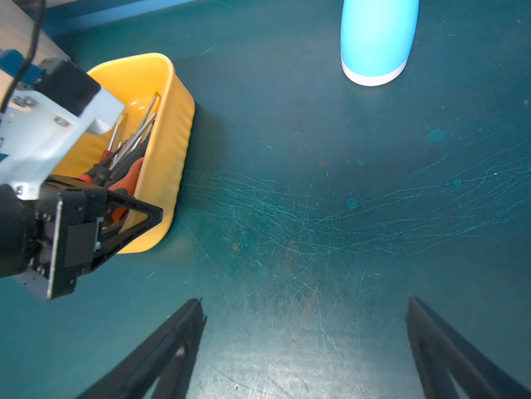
Which has fewer pixel columns between it and the image's right edge: the blue spray bottle seen at (378,42) or the orange-handled screwdriver seen at (127,182)?
=> the blue spray bottle
Which way would a fan aimed from the blue spray bottle seen at (378,42) at the orange-handled screwdriver seen at (127,182) push the air, right or left as seen by the camera?
=> left
